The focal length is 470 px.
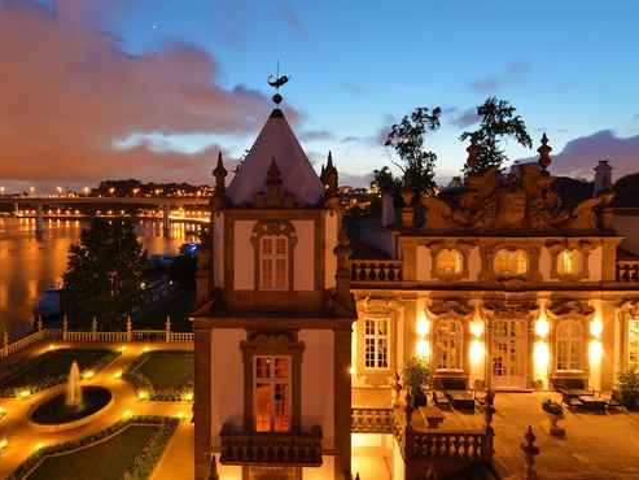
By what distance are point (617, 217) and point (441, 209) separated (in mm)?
10444

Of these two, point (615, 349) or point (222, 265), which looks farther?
point (615, 349)

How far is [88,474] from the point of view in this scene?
1781 cm

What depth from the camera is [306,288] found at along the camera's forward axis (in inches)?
609

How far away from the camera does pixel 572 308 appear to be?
71.4 feet

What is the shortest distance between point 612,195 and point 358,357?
13.1m

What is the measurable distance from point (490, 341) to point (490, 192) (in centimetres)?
669

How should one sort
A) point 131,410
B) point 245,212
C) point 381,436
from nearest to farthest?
1. point 245,212
2. point 381,436
3. point 131,410

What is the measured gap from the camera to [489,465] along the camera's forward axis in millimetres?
15619

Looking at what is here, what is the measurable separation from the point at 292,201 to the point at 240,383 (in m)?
6.10

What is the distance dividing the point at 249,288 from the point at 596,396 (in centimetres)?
1595

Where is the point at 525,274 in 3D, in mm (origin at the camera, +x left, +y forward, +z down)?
(-9205, 22082, 1543)

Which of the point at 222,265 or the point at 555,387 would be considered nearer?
the point at 222,265

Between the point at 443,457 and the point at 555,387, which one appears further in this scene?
the point at 555,387

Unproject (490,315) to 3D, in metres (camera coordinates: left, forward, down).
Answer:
(-7.56, 21.74, 3.37)

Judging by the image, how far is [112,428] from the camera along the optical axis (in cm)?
2153

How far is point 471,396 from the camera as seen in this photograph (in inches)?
796

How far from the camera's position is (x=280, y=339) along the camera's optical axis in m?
15.1

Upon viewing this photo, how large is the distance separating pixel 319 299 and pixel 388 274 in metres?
7.26

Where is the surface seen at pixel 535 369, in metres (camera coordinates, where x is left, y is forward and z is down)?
(-9.61, 21.97, 5.76)

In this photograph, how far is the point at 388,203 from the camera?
25.9 meters

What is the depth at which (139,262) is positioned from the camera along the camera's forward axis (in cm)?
3963

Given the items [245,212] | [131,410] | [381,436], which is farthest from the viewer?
[131,410]
